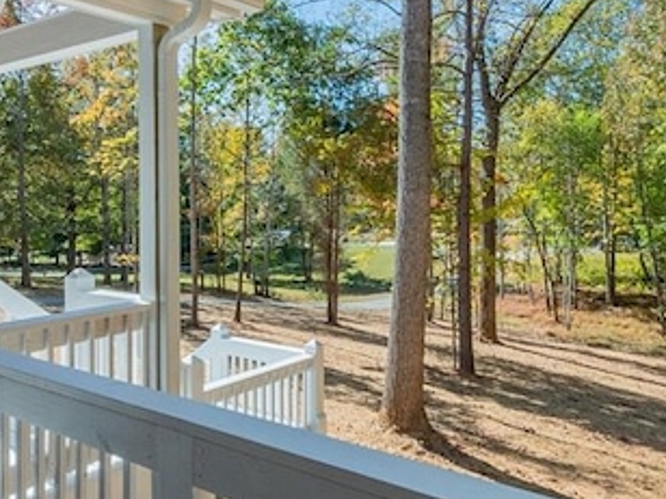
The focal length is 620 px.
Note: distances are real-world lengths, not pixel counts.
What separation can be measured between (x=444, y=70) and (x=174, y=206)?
862cm

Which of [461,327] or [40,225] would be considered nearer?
[461,327]

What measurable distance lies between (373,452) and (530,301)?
15.0 metres

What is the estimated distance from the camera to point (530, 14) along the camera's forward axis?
34.9 feet

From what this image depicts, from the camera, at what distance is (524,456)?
7.03 m

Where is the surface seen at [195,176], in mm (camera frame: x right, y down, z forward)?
(-2779, -1484, 12356)

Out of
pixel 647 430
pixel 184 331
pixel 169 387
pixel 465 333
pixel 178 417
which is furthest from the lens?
pixel 184 331

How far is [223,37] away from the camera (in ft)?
37.9

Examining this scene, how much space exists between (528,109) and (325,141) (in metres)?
4.27

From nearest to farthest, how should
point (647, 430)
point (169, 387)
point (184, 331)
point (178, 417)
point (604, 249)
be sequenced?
point (178, 417) → point (169, 387) → point (647, 430) → point (184, 331) → point (604, 249)

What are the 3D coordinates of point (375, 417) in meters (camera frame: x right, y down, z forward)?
(0.49, 2.01, 7.60)

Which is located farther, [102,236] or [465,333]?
[102,236]

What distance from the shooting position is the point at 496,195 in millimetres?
12165

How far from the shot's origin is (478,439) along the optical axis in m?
7.33

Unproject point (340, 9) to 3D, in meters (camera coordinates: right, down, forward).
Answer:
(0.11, -4.28, 11.01)

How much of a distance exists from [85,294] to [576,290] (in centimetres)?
1272

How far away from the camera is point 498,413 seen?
27.0 feet

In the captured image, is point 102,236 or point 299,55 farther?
point 102,236

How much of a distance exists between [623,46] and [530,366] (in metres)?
6.35

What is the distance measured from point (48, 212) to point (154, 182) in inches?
488

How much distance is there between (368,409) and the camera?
797 cm

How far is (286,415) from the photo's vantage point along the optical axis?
490 centimetres

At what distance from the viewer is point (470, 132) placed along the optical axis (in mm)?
9689
